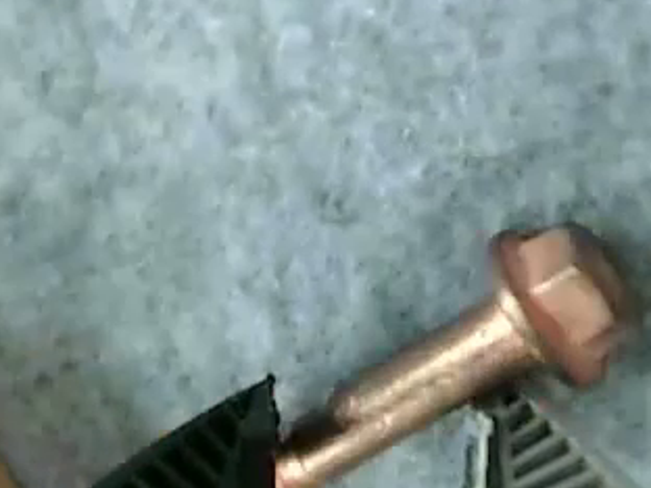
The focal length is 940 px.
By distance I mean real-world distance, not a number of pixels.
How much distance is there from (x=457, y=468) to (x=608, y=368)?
0.025 meters

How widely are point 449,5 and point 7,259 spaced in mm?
68

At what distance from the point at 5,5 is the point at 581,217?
0.074 meters

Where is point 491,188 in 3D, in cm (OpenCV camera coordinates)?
(2.0, -0.7, 11.3)

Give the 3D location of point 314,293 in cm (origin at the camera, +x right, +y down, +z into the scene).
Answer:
(-0.1, 0.6, 12.2)

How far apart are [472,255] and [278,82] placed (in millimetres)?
32

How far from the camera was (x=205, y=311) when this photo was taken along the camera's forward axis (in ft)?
0.412

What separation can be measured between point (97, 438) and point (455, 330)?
0.184 ft

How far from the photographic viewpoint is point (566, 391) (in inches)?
4.74

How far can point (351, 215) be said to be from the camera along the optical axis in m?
0.117

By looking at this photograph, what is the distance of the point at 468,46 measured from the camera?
10.8 cm

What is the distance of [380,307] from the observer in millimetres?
121

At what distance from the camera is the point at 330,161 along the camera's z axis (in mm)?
115

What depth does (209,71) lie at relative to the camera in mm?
114

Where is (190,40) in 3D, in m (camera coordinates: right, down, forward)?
(-0.016, -0.024, 0.113)

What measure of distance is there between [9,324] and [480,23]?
0.250ft

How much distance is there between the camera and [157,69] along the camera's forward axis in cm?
11.5

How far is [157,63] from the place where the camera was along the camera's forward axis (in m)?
0.115
